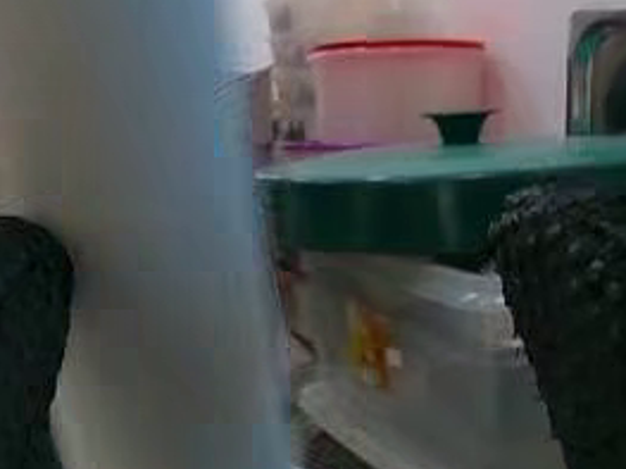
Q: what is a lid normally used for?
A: it's normally used to cover a container or pot.
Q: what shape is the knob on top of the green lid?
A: it flares out, narrower at the middle and wider at its flat top.
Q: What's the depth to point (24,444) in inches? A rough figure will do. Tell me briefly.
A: 3 inches or so.
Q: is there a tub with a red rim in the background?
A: yes, there's a pale tub with a red rim at the back.
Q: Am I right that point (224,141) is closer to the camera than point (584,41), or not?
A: yes
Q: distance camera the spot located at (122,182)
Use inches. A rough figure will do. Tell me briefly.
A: 4 inches, roughly.
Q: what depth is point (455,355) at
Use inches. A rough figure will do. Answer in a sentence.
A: The depth is 26 inches.
